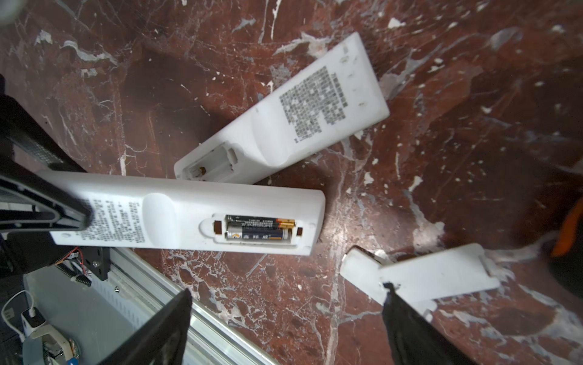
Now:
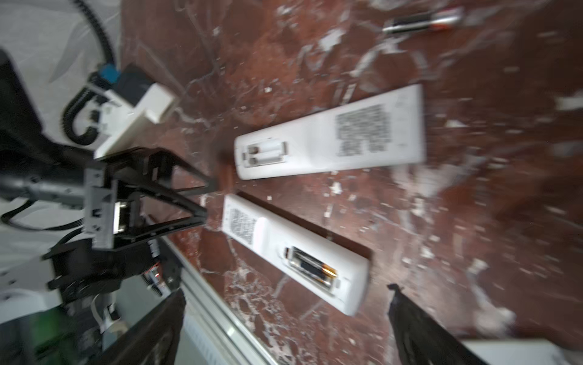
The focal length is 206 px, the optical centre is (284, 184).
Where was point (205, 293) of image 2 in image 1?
[140, 271]
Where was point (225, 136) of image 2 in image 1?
[138, 74]
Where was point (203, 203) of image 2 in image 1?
[123, 166]
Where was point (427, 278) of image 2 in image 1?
[368, 206]
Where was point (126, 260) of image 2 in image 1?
[24, 251]
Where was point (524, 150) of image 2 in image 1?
[460, 46]
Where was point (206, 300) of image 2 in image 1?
[142, 278]
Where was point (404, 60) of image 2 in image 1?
out of view
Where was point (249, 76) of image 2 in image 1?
out of view
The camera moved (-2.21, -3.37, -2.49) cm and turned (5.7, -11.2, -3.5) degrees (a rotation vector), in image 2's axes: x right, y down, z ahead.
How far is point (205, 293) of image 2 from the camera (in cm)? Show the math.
Match in image 1: (140, 271)
Lens distortion: small, but non-square pixels can throw off triangulation
Depth by eye ≈ 34.6 cm
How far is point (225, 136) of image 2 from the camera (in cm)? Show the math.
Match in image 1: (138, 74)
Lens distortion: small, but non-square pixels can throw off triangulation
Depth by eye ≈ 27.8 cm
